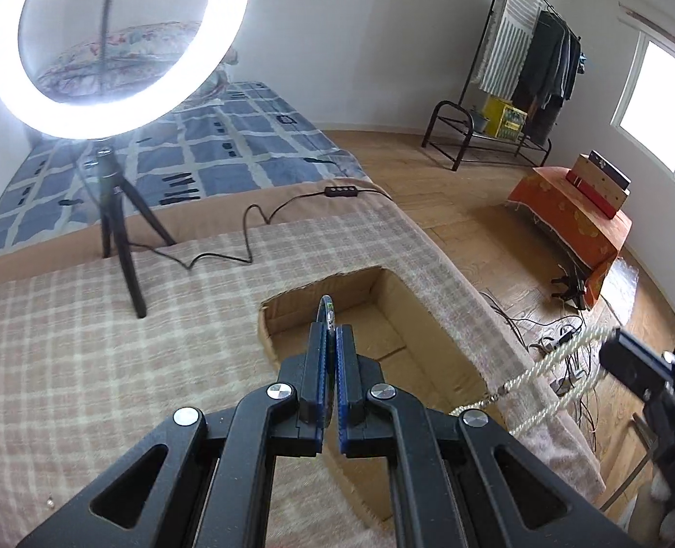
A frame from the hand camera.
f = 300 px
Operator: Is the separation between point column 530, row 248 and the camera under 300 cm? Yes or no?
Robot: Yes
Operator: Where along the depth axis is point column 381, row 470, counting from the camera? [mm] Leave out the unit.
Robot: 249
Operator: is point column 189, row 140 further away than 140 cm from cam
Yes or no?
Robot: No
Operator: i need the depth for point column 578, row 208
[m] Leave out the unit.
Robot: 1.12
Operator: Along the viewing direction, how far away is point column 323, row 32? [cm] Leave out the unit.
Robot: 119
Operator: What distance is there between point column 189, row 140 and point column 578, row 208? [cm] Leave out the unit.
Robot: 168
